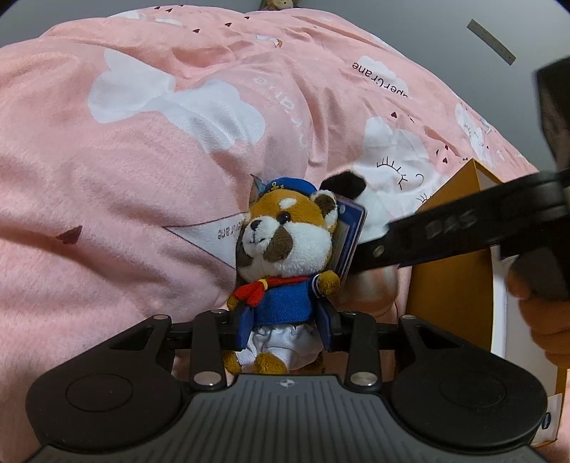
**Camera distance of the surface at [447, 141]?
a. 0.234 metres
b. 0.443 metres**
b.

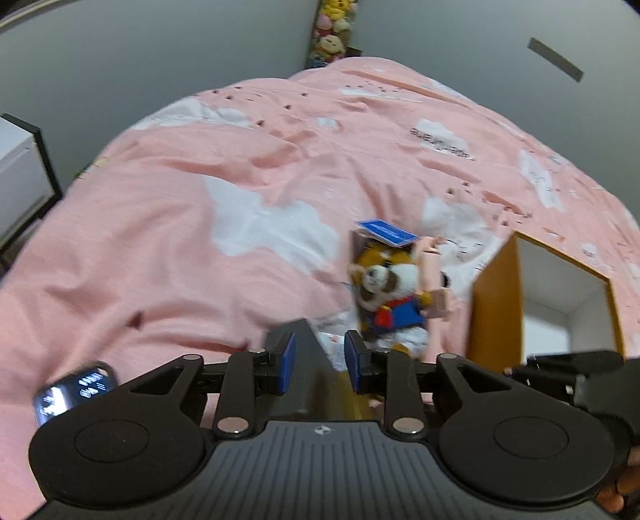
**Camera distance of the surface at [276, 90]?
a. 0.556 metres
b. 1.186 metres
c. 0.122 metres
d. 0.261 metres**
a.

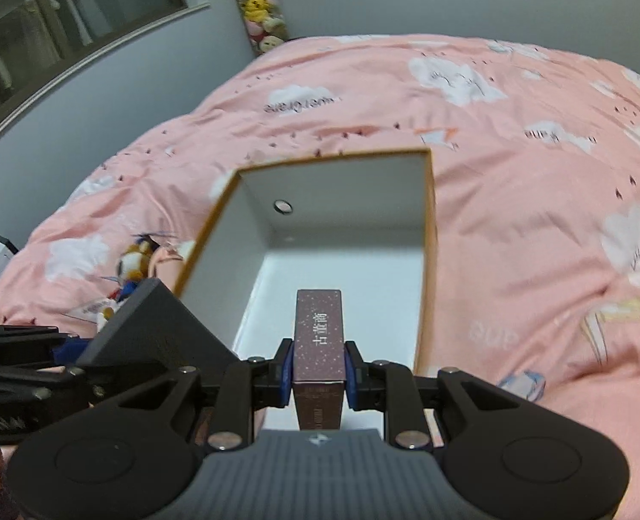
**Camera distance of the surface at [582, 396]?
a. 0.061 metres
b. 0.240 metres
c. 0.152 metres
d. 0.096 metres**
c.

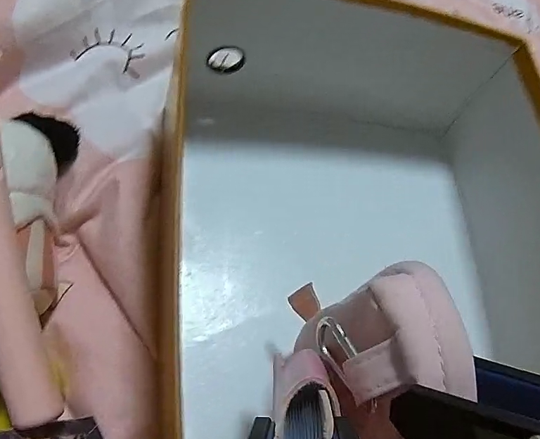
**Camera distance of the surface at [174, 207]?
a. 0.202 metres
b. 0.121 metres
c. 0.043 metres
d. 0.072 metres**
a.

